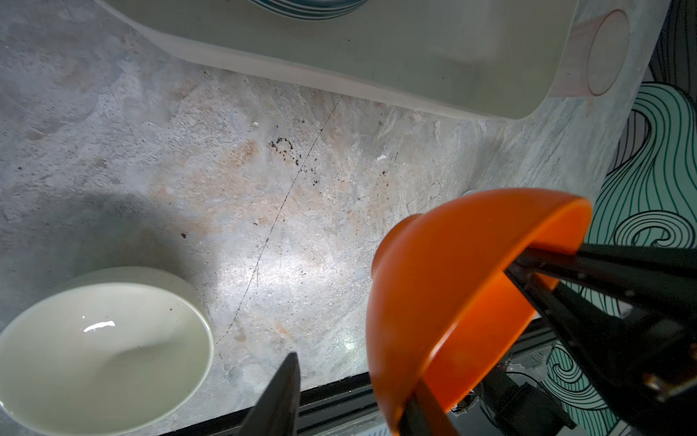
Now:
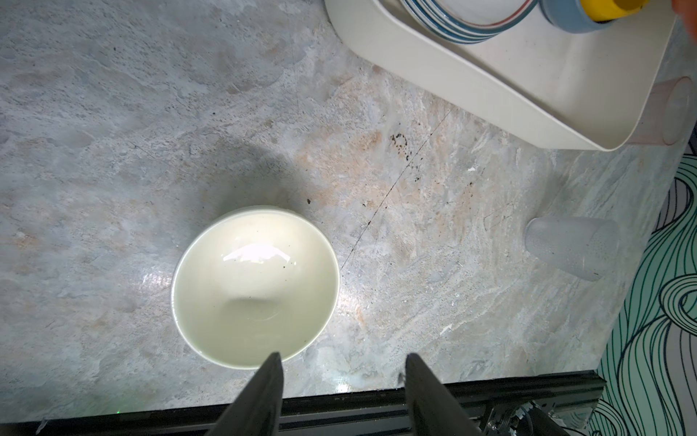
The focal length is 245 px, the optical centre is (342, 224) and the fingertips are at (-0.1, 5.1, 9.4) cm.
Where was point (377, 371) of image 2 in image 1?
[315, 371]
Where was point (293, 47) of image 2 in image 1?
[101, 64]
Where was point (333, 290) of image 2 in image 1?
[206, 332]
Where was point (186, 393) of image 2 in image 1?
out of view
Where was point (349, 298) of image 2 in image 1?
[264, 316]
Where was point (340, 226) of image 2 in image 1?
[232, 252]
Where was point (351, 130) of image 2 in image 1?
[215, 148]
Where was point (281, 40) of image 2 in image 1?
[80, 59]
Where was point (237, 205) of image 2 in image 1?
[94, 259]
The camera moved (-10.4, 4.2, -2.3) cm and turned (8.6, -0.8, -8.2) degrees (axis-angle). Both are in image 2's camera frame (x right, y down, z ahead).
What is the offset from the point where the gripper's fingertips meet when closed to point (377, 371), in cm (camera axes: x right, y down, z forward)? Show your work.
In image 1: (315, 371)
Lens distortion: small
Without the rotation = (315, 371) rotated by (-8.6, 0.8, 8.2) degrees = (290, 420)
Disparity in x = 290 - 377 = -87 px
Pixels from centre = 290 - 342 = -52 px
Depth = (focal length × move right - pixels from centre × move ahead) / disparity = (245 × (-10.4) - (-52) × (-2.3)) / (-87) = (-2548 - 119.6) / (-87) = -2667.6 / (-87) = 30.7 cm
Right of the camera ≈ 4.4 cm
Down from the camera ≈ 17.3 cm
From the fingertips = (right, down, depth) - fingertips = (4.4, 17.3, 30.7) - (-0.1, 5.1, 9.4) = (4.5, 12.2, 21.3) cm
Would the fingertips close on that exact spot? no
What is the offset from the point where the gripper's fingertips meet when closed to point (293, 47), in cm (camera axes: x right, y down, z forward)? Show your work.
In image 1: (101, 64)
Lens distortion: small
Without the rotation = (101, 64) rotated by (-8.6, 0.8, 8.2) degrees = (148, 85)
Disparity in x = 148 - 293 = -145 px
Pixels from centre = 148 - 342 = -194 px
Depth = (focal length × move right - pixels from centre × move ahead) / disparity = (245 × (-10.4) - (-194) × (-2.3)) / (-145) = (-2548 - 446.2) / (-145) = -2994.2 / (-145) = 20.6 cm
Right of the camera ≈ -4.1 cm
Down from the camera ≈ -13.9 cm
From the fingertips = (right, down, depth) - fingertips = (-4.1, -13.9, 20.6) - (-0.1, 5.1, 9.4) = (-4.0, -19.0, 11.2) cm
Would the fingertips close on that exact spot? no
